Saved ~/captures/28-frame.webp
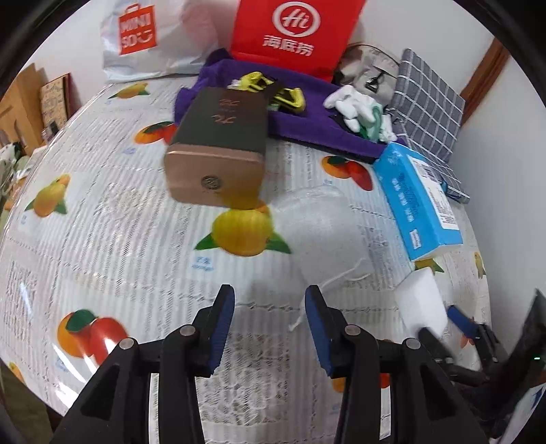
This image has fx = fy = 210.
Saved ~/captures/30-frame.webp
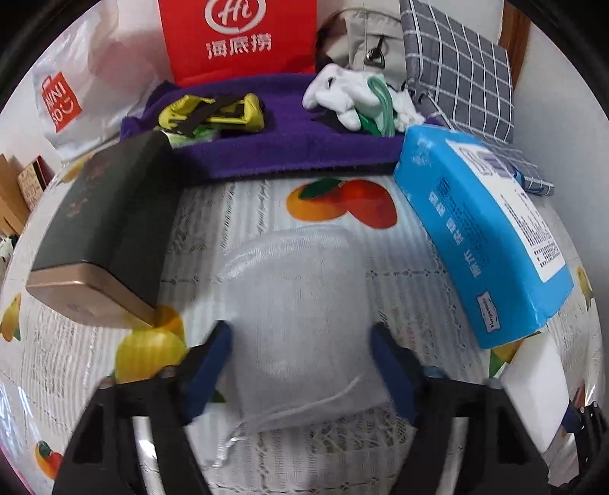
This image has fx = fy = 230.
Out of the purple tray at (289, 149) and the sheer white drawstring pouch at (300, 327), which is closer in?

the sheer white drawstring pouch

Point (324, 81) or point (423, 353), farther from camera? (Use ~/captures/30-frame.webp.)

point (324, 81)

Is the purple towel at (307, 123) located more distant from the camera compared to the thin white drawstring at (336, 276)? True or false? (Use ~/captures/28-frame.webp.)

true

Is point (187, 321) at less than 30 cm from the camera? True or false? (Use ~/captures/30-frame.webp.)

true

